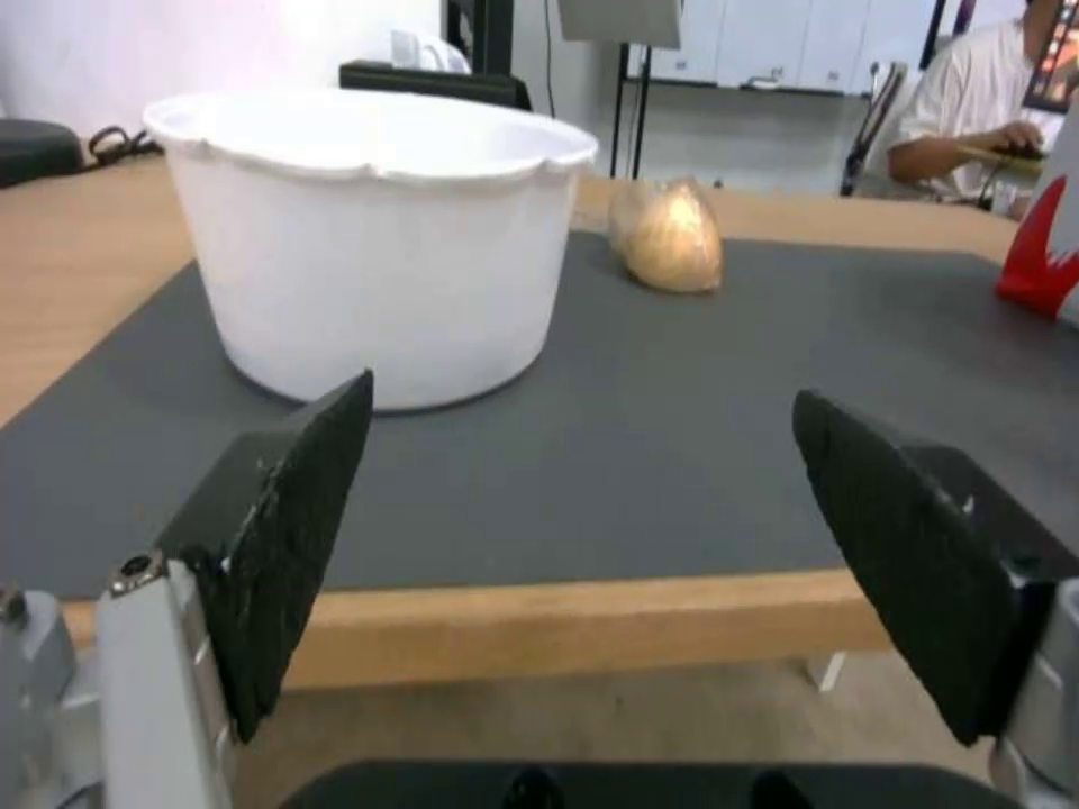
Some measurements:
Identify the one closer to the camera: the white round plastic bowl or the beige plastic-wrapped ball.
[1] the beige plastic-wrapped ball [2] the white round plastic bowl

2

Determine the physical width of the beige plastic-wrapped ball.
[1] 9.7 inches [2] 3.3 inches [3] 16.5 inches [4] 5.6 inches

2

